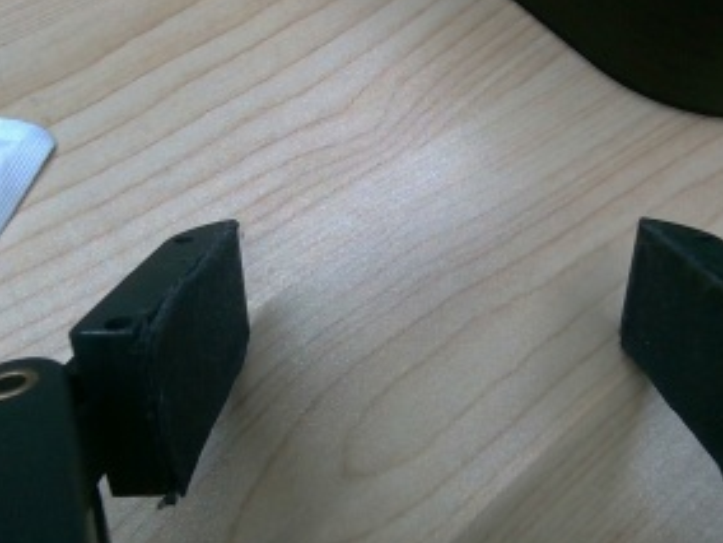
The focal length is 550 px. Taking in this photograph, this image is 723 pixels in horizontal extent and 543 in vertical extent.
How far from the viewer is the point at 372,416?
0.096m

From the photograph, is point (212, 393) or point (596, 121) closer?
point (212, 393)

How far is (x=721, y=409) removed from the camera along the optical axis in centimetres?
6.7

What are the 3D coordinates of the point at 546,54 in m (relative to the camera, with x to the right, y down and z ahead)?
(0.045, -0.052, 0.130)

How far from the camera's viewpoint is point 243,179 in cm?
11.9

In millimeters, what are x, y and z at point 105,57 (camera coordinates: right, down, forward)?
(-61, -51, 137)

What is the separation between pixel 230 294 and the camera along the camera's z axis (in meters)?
0.088

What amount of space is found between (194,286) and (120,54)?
8.9 centimetres

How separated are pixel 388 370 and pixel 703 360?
0.050 metres

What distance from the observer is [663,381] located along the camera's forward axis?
0.079m

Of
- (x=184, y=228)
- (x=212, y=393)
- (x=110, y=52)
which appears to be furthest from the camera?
(x=110, y=52)

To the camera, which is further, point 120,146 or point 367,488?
point 120,146

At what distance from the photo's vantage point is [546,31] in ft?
0.436

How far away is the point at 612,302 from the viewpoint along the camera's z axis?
103 millimetres

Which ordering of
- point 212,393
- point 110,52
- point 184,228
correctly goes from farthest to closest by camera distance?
point 110,52, point 184,228, point 212,393

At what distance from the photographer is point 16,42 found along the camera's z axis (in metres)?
0.141

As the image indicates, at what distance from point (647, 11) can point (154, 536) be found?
0.133 metres

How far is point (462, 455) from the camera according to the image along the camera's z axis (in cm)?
9.3

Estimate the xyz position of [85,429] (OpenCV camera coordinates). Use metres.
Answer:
(-0.031, 0.018, 0.064)

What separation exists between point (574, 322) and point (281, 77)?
0.086 metres

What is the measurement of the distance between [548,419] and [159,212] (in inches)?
3.39

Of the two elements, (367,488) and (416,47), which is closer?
(367,488)

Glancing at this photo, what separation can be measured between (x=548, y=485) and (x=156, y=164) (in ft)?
0.330
